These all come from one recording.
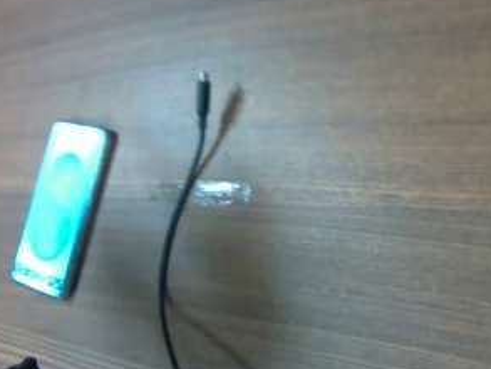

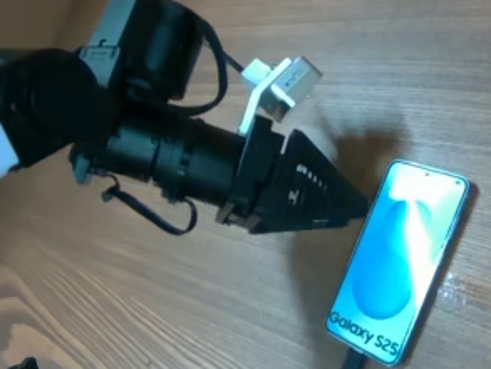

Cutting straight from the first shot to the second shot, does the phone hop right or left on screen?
right
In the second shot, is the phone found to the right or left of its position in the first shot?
right
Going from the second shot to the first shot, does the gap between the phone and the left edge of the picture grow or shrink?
shrink
